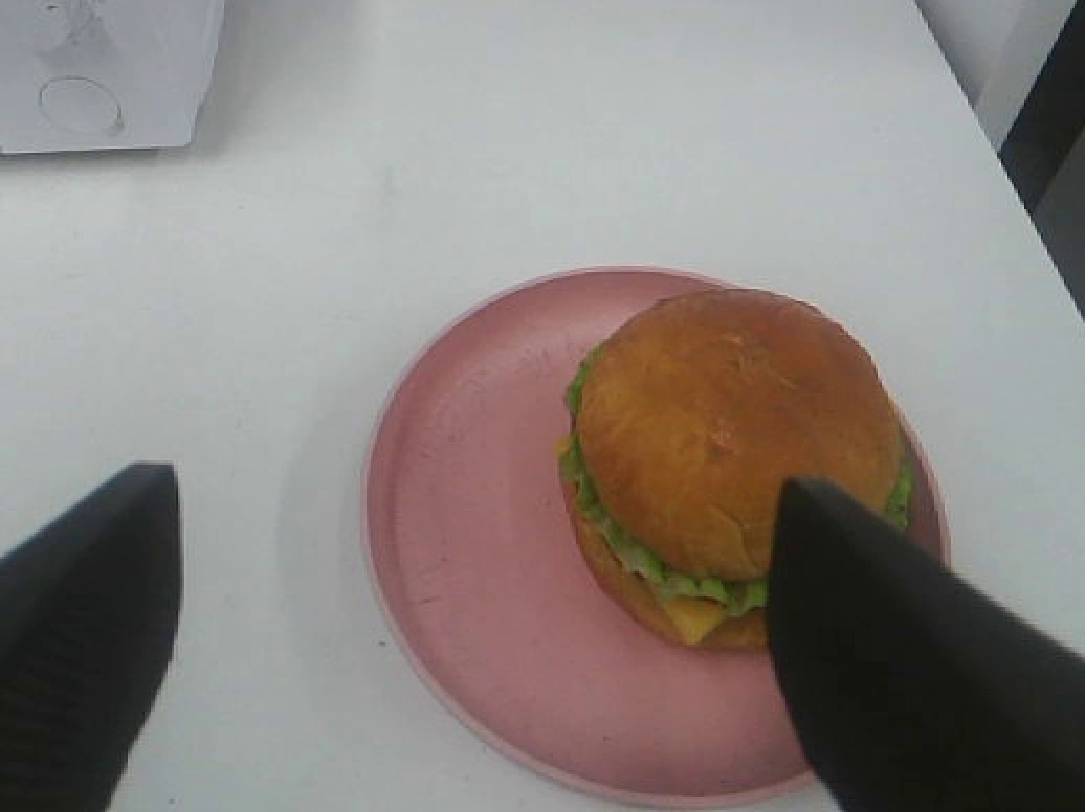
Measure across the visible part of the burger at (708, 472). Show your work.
Actual size ≈ 11.9 cm
Opposite edges: (591, 571), (859, 346)
Size in pixels = √((859 - 591)² + (571 - 346)²) = 350 px
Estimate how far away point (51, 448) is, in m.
0.425
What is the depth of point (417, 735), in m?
0.354
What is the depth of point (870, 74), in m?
0.566
